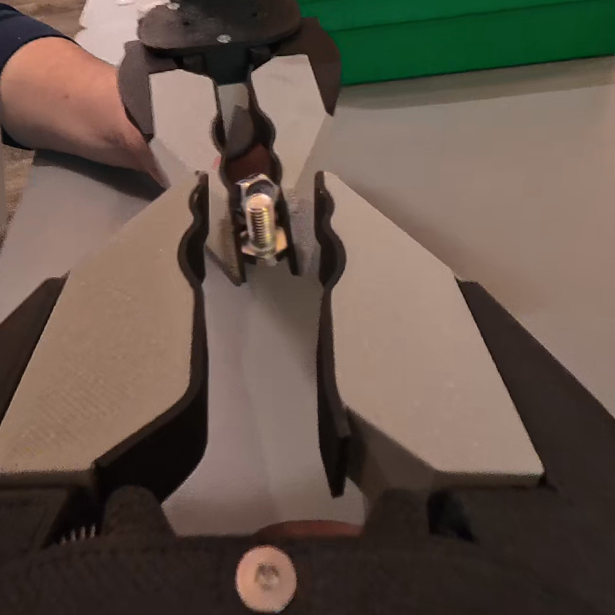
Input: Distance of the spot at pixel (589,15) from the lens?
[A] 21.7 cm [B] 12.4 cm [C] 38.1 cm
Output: C
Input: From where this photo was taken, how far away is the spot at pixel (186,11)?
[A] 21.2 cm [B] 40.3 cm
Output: A
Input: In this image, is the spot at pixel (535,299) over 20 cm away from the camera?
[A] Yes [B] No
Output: A
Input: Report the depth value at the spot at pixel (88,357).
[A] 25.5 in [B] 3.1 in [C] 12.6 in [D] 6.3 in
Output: B
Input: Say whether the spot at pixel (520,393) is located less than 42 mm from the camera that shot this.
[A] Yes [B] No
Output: B
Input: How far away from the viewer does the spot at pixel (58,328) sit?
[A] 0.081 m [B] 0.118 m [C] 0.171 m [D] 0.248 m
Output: A
